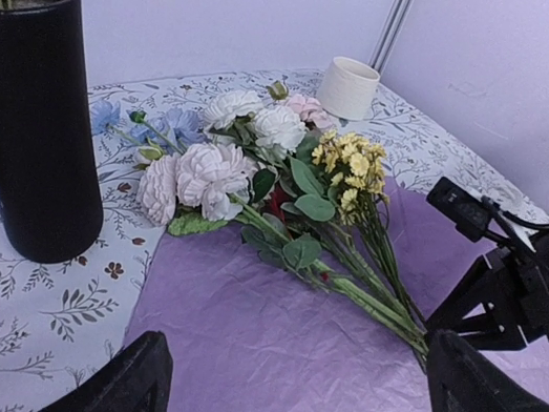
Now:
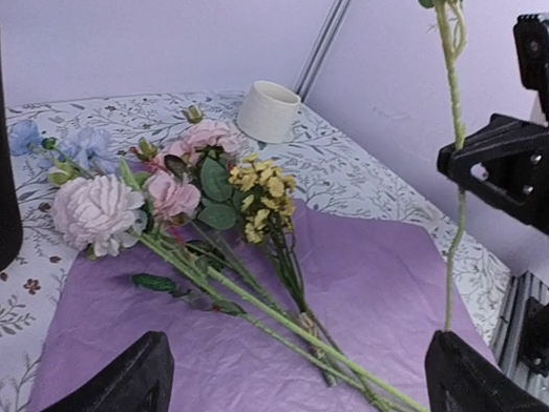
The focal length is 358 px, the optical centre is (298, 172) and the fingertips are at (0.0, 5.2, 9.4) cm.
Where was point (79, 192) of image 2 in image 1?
[173, 165]
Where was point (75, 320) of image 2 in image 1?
[161, 303]
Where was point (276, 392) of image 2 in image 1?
[373, 378]
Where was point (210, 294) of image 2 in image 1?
[306, 275]
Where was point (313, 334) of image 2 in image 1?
[408, 319]
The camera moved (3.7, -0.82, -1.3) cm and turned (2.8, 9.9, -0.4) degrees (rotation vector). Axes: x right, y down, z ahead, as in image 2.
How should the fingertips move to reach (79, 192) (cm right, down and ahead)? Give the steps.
Same point in image 1: (173, 165)
Lens distortion: too large to triangulate
Estimated depth ≈ 27.2 cm
Right of the camera ≈ -19.1 cm
Down from the camera ≈ 1.8 cm
From the fingertips = (right, down, depth) - fingertips = (-19.1, 1.8, 27.2) - (0.0, 5.2, 9.4) = (-19.1, -3.4, 17.8) cm
Is that point where the fingertips would close? no
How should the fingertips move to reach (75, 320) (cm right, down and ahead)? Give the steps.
Same point in image 1: (161, 303)
Lens distortion: too large to triangulate
Estimated depth ≈ 25.2 cm
Right of the camera ≈ -19.4 cm
Down from the camera ≈ 12.8 cm
From the fingertips = (right, down, depth) - fingertips = (-19.4, 12.8, 25.2) - (0.0, 5.2, 9.4) = (-19.4, 7.6, 15.8) cm
Is that point where the fingertips would close? no
